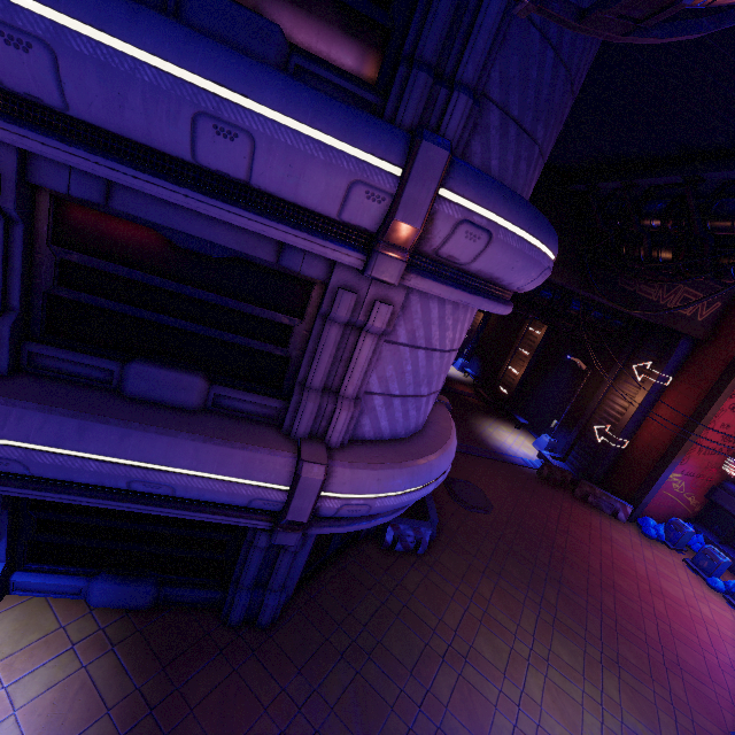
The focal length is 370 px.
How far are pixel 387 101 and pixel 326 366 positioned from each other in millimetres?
3726

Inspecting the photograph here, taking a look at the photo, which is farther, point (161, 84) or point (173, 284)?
point (173, 284)

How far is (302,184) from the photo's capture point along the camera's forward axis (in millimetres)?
4230

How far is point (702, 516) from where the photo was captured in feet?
63.5

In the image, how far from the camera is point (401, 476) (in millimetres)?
6598

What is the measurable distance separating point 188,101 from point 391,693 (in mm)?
10368

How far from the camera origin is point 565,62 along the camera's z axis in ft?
17.9

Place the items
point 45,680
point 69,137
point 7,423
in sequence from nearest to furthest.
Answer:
point 69,137 → point 7,423 → point 45,680

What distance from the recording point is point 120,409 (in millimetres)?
5316

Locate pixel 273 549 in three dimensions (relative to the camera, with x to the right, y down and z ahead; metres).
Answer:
(-1.88, 3.66, 7.39)

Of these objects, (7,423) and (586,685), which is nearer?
(7,423)

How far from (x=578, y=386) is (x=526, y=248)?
69.8ft

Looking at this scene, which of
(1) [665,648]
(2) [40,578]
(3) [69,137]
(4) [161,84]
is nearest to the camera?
(4) [161,84]

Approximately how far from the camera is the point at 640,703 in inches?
368

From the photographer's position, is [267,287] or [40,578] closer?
[267,287]

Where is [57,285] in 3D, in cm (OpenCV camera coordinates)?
(-437, -116, 519)

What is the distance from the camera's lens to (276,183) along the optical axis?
4242 mm

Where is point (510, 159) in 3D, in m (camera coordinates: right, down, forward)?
(2.22, -3.24, 5.71)

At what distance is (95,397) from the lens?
536 cm

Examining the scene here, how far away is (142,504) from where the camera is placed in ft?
18.9

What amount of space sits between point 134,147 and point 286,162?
5.65 feet

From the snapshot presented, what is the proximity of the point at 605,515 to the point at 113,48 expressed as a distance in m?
22.9

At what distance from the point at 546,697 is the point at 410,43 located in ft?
42.6
